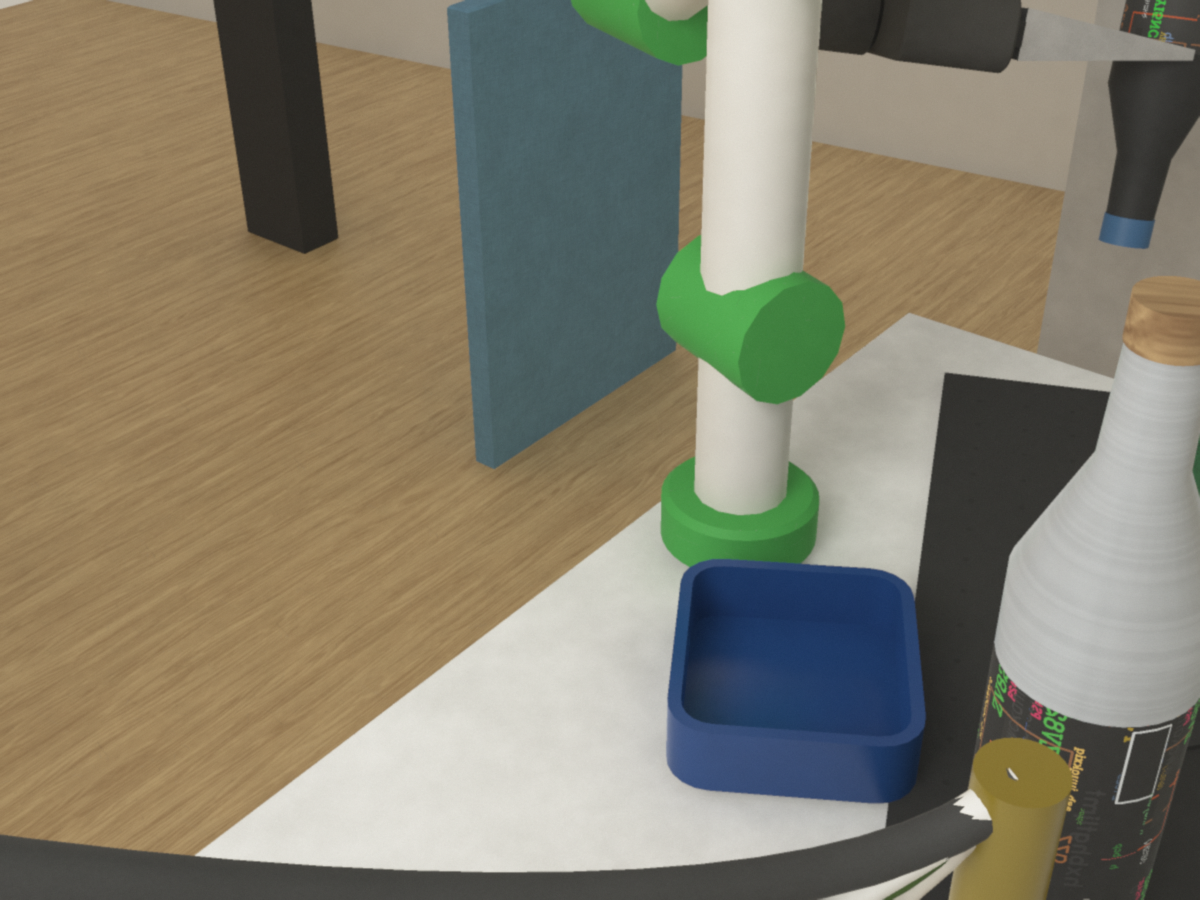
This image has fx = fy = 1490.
**Question:** How far is the bottle located at (x=1114, y=610) from where the picture was taken? Round it.
**Answer:** 0.51 metres.

**Question:** please estimate depth for the tray located at (x=795, y=679)
Round it.
**Answer:** 0.77 metres.

**Question:** the spot at (x=290, y=837) vs the spot at (x=81, y=682), which is further away
**Answer:** The spot at (x=81, y=682).

**Question:** Give me the range from the camera to the spot at (x=234, y=254). Round it.
**Answer:** 3.33 metres.

**Question:** In this photo, does the spot at (x=832, y=489) lie less than 0.55 metres from the point the shot was taken from? Return a boolean.
**Answer:** False

**Question:** Depth estimate for the spot at (x=817, y=694), please. Round it.
**Answer:** 0.76 metres.

**Question:** Please report the distance between the lens and the spot at (x=510, y=249). Round it.
**Answer:** 2.42 metres.

